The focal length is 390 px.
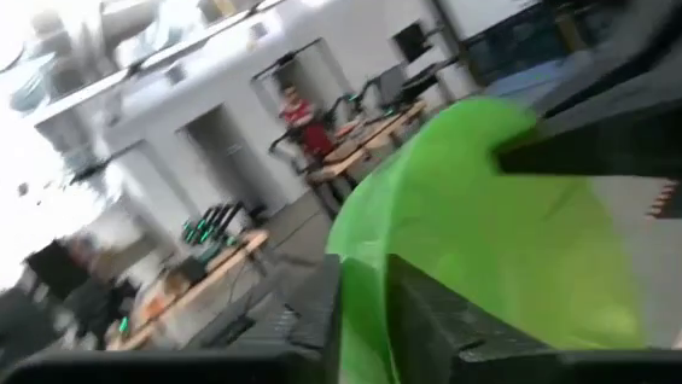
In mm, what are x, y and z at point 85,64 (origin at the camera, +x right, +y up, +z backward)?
(-2284, 1135, -3396)

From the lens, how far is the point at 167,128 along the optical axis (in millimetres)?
3893

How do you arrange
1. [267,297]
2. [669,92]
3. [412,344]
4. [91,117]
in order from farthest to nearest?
[91,117] → [267,297] → [669,92] → [412,344]

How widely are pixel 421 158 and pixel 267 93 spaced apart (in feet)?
13.29

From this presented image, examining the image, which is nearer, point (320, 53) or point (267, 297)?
point (267, 297)

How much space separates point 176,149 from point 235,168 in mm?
626

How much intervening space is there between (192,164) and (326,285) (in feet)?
13.90

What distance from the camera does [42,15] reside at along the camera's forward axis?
9.611 ft

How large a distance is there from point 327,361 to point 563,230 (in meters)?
0.12

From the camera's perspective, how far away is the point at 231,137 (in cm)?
412.3

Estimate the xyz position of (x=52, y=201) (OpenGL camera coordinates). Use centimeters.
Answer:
(-269.2, -8.4, -350.2)

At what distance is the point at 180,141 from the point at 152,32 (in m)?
1.05

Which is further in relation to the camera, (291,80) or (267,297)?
(291,80)

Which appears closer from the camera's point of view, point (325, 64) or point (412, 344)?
point (412, 344)

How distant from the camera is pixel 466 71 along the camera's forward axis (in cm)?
454.8

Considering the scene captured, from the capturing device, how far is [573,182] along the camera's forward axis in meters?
0.15

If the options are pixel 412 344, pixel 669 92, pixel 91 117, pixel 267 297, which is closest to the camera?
pixel 412 344

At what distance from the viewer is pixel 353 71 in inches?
174.20

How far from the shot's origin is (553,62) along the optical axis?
13.302 feet

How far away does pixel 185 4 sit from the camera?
3656mm

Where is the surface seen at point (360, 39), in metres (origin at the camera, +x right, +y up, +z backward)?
(0.207, 1.701, -4.411)

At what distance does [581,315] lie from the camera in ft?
0.45

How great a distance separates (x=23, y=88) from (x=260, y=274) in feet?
8.13
